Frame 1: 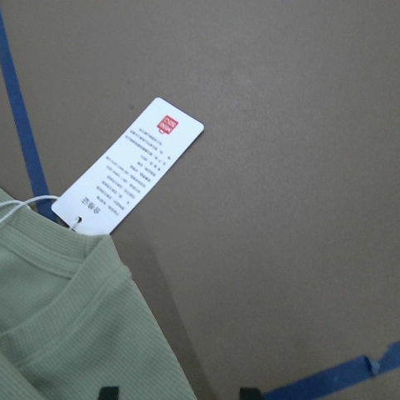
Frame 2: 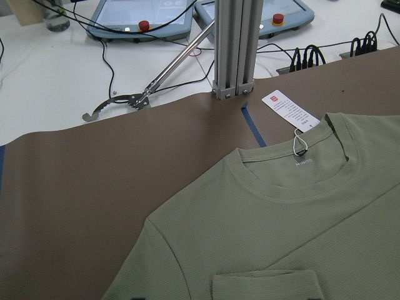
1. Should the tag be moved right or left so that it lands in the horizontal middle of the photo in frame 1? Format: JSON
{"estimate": "right"}
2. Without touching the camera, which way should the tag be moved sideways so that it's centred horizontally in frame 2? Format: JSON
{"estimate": "left"}
